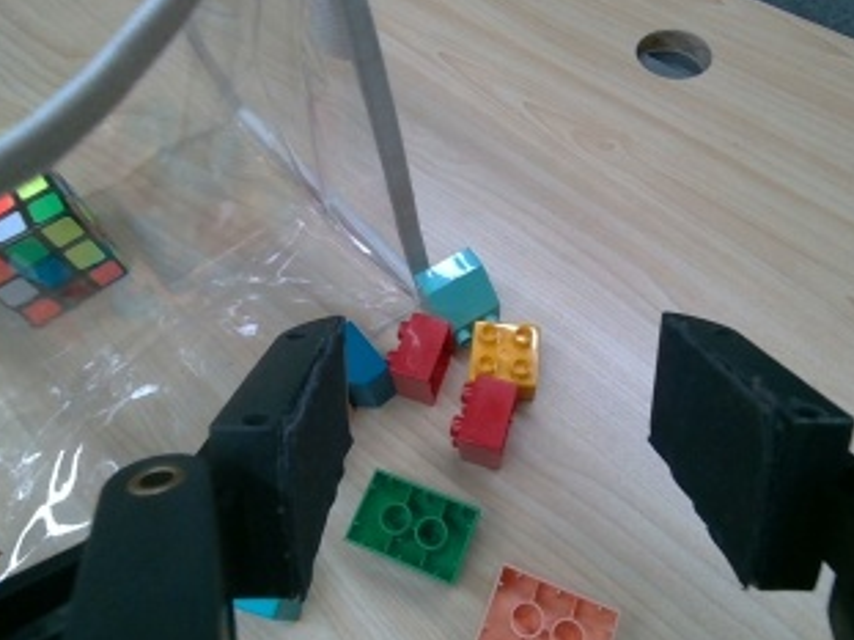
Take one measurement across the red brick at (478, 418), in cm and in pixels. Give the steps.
Actual size ≈ 2.2 cm
Edges: (459, 413), (509, 428)
Size in pixels = √((509 − 459)² + (428 − 413)²) = 52 px
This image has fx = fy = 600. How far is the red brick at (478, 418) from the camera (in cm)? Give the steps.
Depth = focal length × actual size ÷ size in pixels = 600 × 2.2 ÷ 52 = 25.4 cm
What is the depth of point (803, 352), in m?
0.292
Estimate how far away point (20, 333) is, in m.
0.321
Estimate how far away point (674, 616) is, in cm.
24.1
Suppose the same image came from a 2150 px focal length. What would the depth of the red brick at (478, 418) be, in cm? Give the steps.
Depth = focal length × actual size ÷ size in pixels = 2150 × 2.2 ÷ 52 = 91.0 cm
